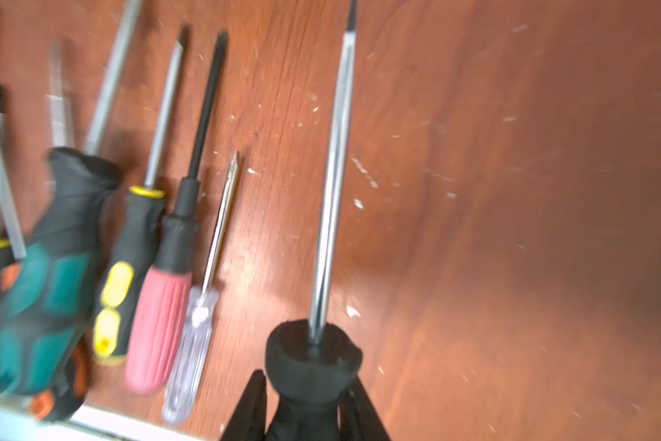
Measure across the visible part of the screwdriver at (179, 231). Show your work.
True size ≈ 16.3 cm
Edge pixels: (141, 392), (227, 38)
Size in the image = √((227 − 141)² + (392 − 38)²) = 364 px
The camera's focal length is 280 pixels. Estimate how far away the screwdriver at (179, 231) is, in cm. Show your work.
Depth = focal length × true size / size in the image = 280 × 16.3 / 364 = 12.5 cm
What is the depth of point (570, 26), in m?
0.126
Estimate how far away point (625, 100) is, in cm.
13.0
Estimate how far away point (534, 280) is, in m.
0.147
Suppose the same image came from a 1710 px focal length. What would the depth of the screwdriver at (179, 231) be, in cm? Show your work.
Depth = focal length × true size / size in the image = 1710 × 16.3 / 364 = 76.6 cm
